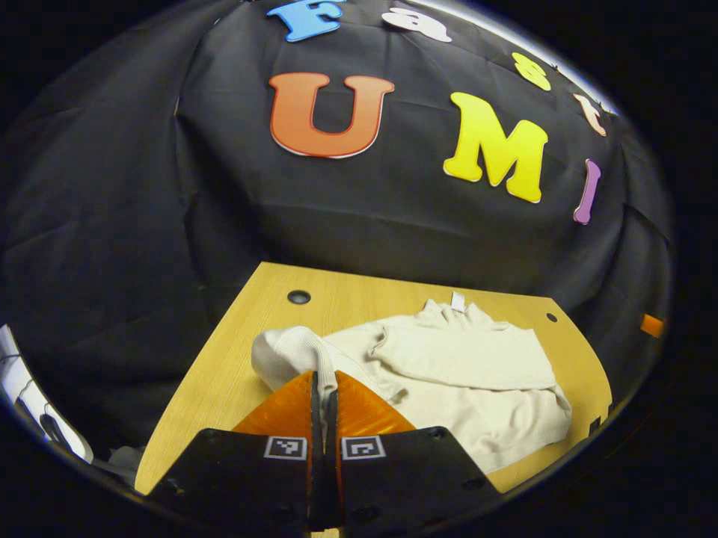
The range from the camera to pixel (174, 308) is 55 centimetres.
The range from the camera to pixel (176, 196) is 46 centimetres.
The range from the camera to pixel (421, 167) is 53 centimetres.
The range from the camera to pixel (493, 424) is 25 centimetres.
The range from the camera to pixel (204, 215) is 54 centimetres.
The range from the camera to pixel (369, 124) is 47 centimetres.
